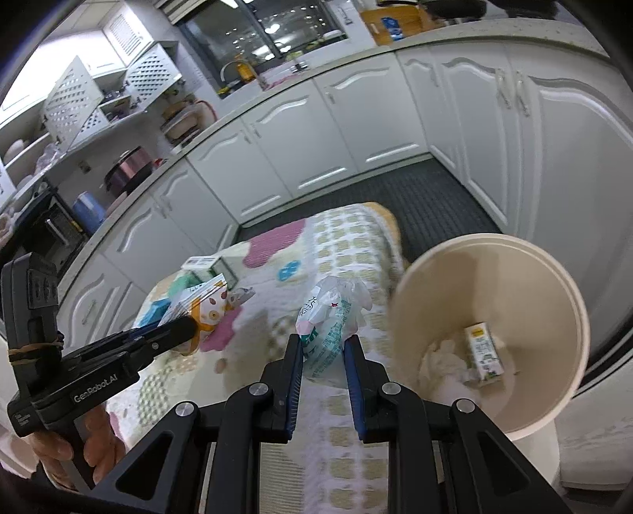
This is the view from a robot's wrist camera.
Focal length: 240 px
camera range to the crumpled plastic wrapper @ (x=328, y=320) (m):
0.116
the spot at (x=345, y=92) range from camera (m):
1.004
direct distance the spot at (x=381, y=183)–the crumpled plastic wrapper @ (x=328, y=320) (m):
1.383
